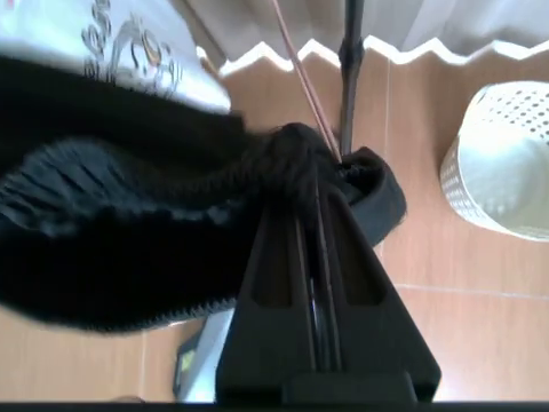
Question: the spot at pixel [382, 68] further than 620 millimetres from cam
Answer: Yes.

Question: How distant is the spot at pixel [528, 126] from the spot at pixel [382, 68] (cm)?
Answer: 49.1 centimetres.

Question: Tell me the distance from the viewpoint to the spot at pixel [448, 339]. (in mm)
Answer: 1192 millimetres.

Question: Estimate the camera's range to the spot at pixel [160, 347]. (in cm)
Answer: 134.8 centimetres.

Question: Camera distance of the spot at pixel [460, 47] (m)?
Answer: 1.178 metres.

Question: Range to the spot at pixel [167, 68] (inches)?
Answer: 26.0 inches.

